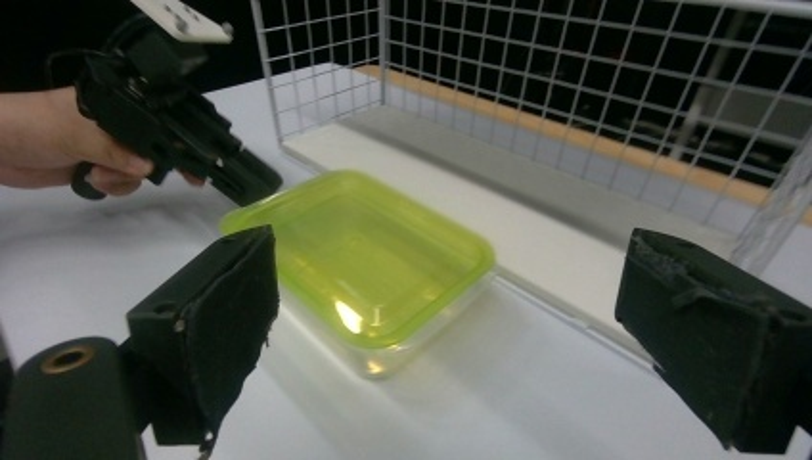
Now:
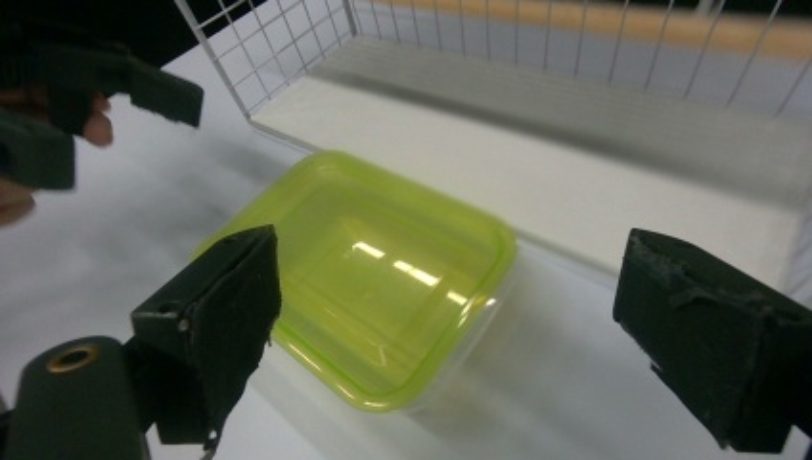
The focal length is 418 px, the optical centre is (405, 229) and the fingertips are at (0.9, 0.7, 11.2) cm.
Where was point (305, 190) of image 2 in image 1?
[327, 193]
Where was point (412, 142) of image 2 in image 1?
[418, 186]
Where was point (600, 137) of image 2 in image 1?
[570, 212]
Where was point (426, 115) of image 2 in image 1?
[432, 170]
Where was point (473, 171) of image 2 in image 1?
[465, 215]
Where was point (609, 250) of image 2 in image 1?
[567, 289]
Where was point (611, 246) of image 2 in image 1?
[568, 287]
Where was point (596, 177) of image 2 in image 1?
[564, 238]
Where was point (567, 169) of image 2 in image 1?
[541, 229]
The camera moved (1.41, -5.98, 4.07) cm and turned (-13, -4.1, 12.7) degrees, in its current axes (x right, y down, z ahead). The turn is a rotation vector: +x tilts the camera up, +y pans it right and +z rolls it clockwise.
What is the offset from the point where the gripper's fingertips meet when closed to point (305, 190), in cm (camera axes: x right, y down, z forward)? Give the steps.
Same point in image 1: (327, 193)
Lens distortion: small
With the camera's turn undone = (327, 193) rotated by (13, 4.1, -12.7) degrees = (338, 111)
Parallax in y = 111 - 190 = -79 px
Pixels from centre = 111 - 229 = -118 px
Depth = (focal length * move down - pixels from centre * move ahead) / parallax = (418 * (-5.98) - (-118) * 4.07) / (-79) = (-2499.64 - (-480.26)) / (-79) = -2019.38 / (-79) = 25.6 cm
Right of the camera = (x - centre x) * depth / focal length = (305 - 405) * 25.6 / 418 = -6.1 cm
Down from the camera = (y - centre y) * depth / focal length = (190 - 229) * 25.6 / 418 = -2.4 cm
From the fingertips = (right, down, depth) - fingertips = (-6.1, -2.4, 25.6) - (0.9, 0.7, 11.2) = (-7.0, -3.1, 14.4) cm
Between the fingers? no
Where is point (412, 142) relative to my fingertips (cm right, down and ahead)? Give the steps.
Same point in image 1: (418, 186)
Lens distortion: small
With the camera's turn undone = (418, 186) rotated by (13, 4.1, -12.7) degrees = (428, 81)
Parallax in y = 81 - 142 = -61 px
Pixels from centre = 81 - 229 = -148 px
Depth = (focal length * move down - pixels from centre * move ahead) / parallax = (418 * (-5.98) - (-148) * 4.07) / (-61) = (-2499.64 - (-602.36)) / (-61) = -1897.28 / (-61) = 31.1 cm
Right of the camera = (x - centre x) * depth / focal length = (412 - 405) * 31.1 / 418 = 0.5 cm
Down from the camera = (y - centre y) * depth / focal length = (142 - 229) * 31.1 / 418 = -6.5 cm
From the fingertips = (right, down, depth) - fingertips = (0.5, -6.5, 31.1) - (0.9, 0.7, 11.2) = (-0.4, -7.2, 19.9) cm
Between the fingers? no
